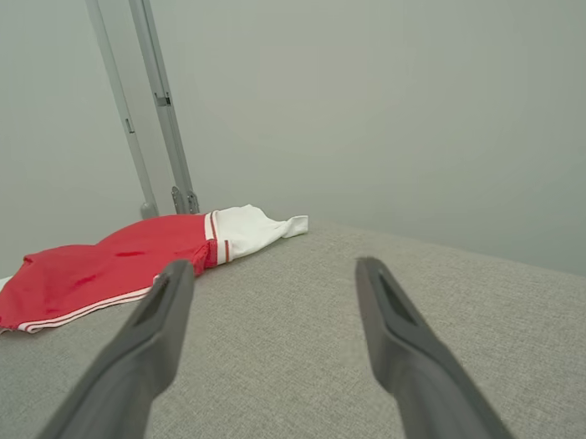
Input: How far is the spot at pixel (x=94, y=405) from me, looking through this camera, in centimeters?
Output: about 6.4 cm
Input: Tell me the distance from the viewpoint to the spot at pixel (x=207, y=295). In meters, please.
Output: about 0.392 m
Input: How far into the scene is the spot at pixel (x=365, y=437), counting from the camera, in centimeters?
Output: about 23.4 cm
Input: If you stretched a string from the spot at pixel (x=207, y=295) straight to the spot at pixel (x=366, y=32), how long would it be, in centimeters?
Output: about 51.4 cm
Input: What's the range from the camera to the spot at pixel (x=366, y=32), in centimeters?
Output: about 68.4 cm
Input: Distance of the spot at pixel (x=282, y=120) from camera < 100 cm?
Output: yes
